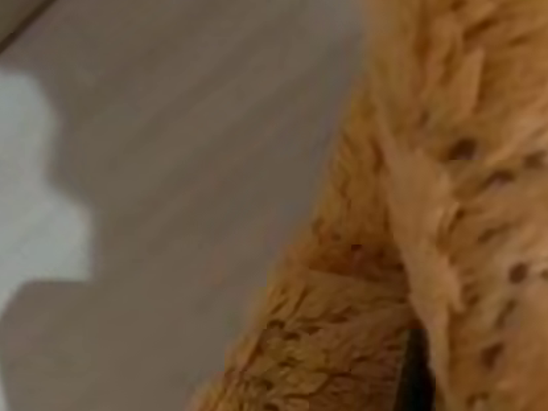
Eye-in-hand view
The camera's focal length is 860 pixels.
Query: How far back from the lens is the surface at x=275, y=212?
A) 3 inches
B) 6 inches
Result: B
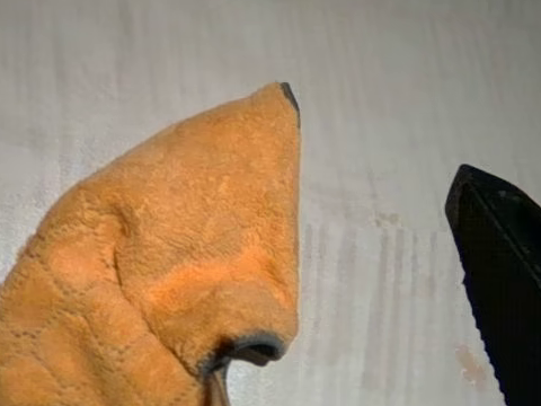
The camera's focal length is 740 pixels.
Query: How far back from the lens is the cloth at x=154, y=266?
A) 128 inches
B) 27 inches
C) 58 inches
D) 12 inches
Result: D
